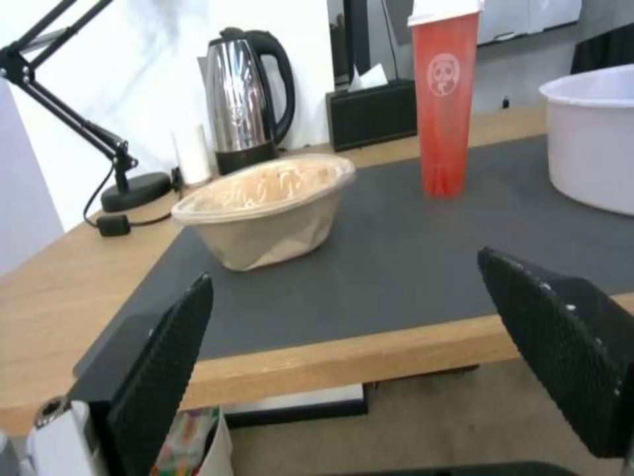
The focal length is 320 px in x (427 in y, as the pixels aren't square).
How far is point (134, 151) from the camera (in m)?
0.889
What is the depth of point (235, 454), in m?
1.212
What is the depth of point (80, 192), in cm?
92.9
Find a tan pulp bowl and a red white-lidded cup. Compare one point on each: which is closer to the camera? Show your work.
Tan pulp bowl: at (267, 205), depth ≈ 30.8 cm
Red white-lidded cup: at (444, 99), depth ≈ 39.7 cm
Depths: 30.8 < 39.7
Closer: tan pulp bowl
